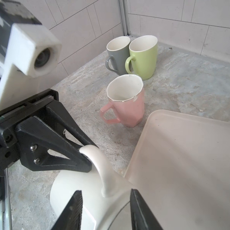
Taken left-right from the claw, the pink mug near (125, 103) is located 3.9 cm right.
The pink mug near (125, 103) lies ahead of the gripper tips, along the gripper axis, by 21.0 cm.
